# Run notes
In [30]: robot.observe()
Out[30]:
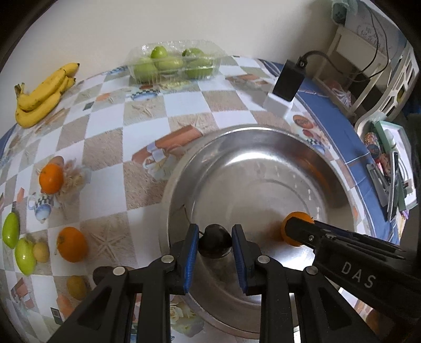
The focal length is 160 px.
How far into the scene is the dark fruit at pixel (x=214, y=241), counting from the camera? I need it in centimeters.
11.3
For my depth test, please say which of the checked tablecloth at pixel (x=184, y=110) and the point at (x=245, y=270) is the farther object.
checked tablecloth at pixel (x=184, y=110)
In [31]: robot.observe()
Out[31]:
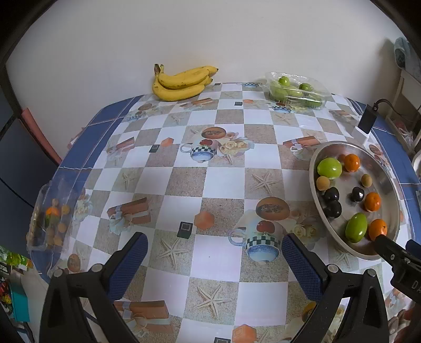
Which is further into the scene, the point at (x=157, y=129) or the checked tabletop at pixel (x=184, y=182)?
point at (x=157, y=129)
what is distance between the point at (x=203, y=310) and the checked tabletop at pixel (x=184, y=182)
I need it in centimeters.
20.2
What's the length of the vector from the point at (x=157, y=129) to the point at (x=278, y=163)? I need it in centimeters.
28.9
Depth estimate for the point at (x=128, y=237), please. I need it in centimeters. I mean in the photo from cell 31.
23.0
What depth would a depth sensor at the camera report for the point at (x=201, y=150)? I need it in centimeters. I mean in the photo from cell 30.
15.7
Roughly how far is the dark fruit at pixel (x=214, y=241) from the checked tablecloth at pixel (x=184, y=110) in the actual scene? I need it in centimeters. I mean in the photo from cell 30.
18.7
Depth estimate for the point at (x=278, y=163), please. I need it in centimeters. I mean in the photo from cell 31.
27.1
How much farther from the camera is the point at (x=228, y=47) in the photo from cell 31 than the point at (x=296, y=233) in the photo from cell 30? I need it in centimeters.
25.3
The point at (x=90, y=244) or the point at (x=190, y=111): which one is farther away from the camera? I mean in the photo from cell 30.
point at (x=190, y=111)
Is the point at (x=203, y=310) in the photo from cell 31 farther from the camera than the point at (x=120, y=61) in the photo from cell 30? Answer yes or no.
no
